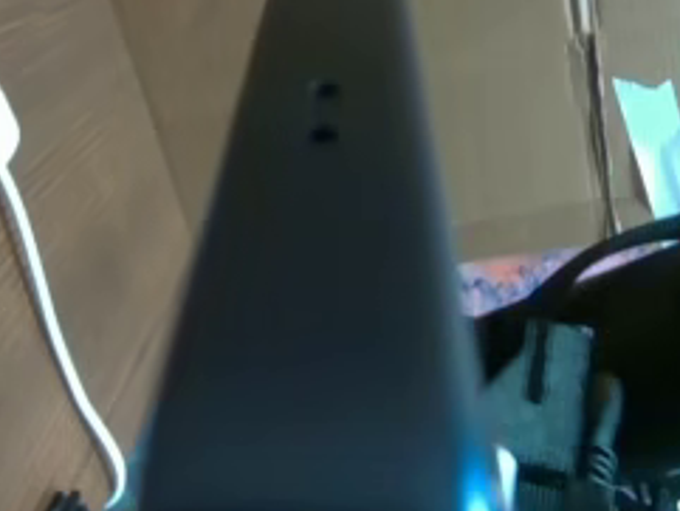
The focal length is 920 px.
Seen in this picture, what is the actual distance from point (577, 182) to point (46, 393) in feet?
1.824

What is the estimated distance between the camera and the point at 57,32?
779 millimetres

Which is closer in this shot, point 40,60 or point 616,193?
point 40,60

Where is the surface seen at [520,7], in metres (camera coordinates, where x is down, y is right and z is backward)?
(-0.229, 0.166, -0.862)

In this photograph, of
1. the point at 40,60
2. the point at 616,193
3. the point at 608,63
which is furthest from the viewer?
the point at 616,193

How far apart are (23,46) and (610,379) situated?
2.014 feet

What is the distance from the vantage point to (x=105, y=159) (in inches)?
32.69

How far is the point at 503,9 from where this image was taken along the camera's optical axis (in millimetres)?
865

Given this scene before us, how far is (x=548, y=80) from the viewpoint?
892mm

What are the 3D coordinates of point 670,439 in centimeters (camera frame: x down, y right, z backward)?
(4.6, 8.2, -23.1)

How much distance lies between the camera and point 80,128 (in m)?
0.791

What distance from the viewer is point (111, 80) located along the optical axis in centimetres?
86.4

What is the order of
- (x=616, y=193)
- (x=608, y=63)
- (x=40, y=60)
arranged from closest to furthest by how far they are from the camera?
(x=40, y=60)
(x=608, y=63)
(x=616, y=193)

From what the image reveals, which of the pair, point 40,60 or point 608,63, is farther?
point 608,63

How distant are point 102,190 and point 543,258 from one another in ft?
1.511

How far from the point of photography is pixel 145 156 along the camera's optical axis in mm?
917

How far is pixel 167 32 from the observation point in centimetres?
91.3

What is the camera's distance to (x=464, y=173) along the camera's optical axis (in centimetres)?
94.3

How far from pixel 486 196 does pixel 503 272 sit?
92 mm

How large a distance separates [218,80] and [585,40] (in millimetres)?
357

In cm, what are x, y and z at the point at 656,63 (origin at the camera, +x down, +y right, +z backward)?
(-17.8, 29.4, -87.3)

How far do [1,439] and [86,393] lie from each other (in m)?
0.126
